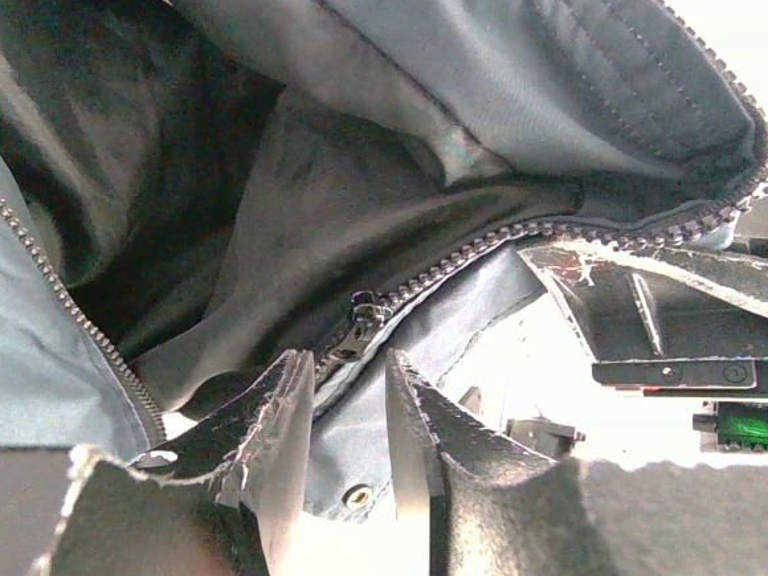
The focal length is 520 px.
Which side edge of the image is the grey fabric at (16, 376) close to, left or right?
left

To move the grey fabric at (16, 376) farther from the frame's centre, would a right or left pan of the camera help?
right

